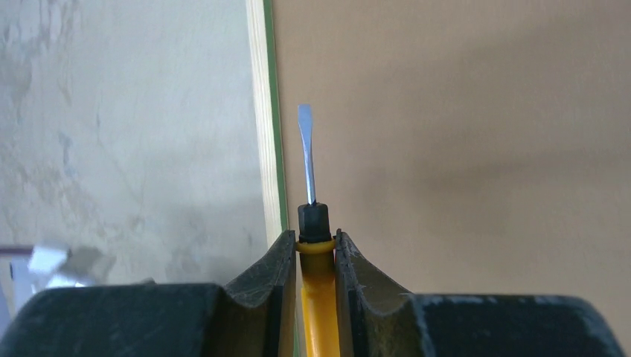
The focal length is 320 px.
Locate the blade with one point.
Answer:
(306, 149)

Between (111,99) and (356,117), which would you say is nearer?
(356,117)

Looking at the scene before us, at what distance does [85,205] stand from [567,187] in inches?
19.51

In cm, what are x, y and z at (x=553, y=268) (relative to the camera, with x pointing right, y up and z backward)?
(12.9, -4.8, -17.8)

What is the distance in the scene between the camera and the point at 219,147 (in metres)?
0.285

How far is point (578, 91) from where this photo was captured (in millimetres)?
160

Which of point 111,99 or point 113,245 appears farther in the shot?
point 113,245

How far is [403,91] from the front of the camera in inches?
7.80

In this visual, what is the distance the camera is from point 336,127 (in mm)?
222

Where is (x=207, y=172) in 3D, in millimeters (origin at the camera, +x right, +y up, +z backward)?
(-105, 9, -297)

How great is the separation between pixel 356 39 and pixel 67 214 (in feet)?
1.487

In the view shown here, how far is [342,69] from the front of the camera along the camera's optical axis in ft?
0.697

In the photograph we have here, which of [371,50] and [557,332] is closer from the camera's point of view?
[557,332]

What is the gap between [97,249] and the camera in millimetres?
417

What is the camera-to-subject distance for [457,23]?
0.179 m

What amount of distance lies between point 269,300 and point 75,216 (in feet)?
1.565

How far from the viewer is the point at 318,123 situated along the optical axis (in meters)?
0.228

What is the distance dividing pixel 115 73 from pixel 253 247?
23.4cm
